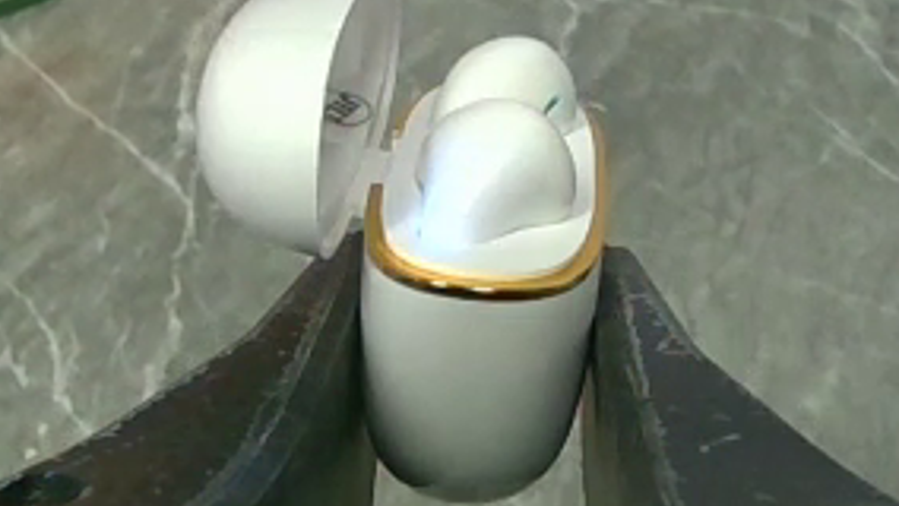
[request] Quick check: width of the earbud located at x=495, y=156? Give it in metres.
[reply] 0.014 metres
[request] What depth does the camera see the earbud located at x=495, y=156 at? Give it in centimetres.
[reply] 11.6 centimetres
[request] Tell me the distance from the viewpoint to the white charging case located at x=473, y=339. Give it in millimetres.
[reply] 111 millimetres
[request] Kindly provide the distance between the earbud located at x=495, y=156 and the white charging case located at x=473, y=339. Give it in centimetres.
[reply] 1.7 centimetres
